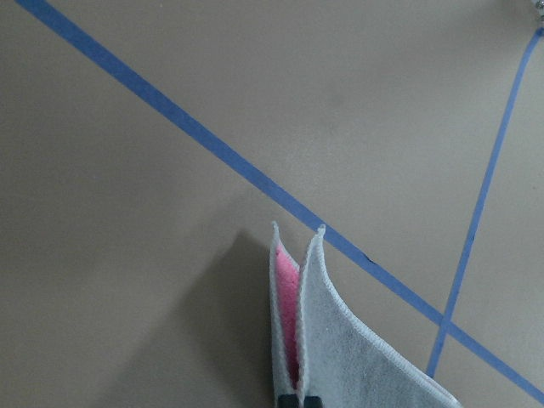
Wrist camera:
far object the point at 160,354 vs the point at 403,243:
point at 403,243
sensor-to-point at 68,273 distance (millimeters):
190
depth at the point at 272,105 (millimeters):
255
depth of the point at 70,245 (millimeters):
192
